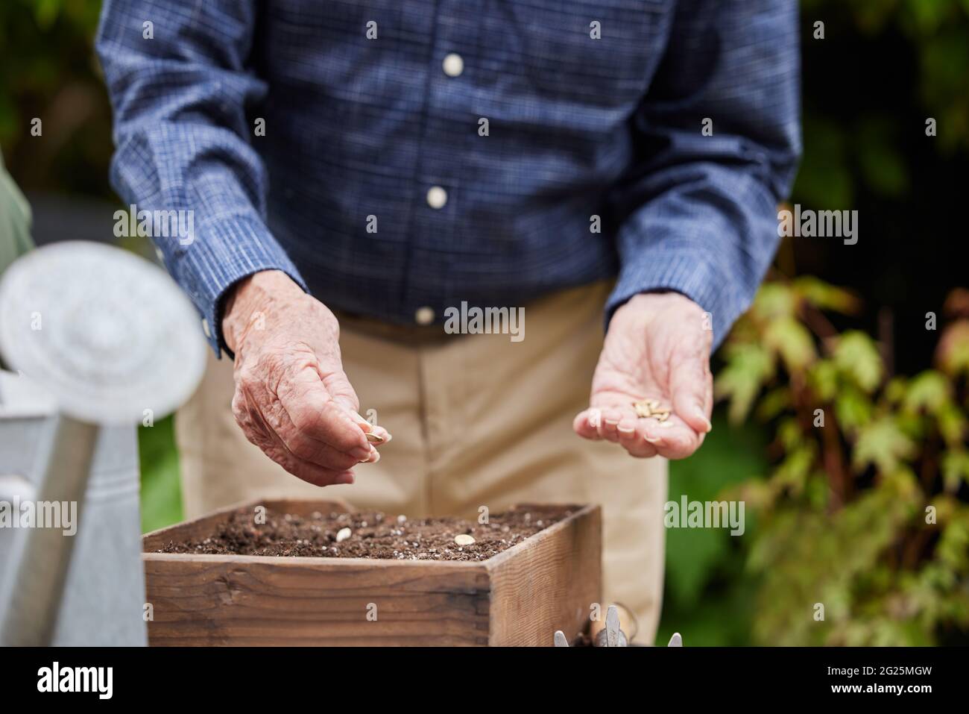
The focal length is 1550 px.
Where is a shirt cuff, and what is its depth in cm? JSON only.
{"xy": [226, 267], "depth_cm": 114.6}
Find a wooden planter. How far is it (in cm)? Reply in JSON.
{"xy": [393, 586], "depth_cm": 100.9}
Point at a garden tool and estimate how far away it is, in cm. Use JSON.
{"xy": [613, 633], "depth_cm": 108.9}
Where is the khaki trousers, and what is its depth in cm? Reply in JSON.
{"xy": [462, 438], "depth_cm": 153.3}
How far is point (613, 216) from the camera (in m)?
1.545
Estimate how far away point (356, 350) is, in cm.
148.0
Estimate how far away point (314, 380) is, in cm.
103.5
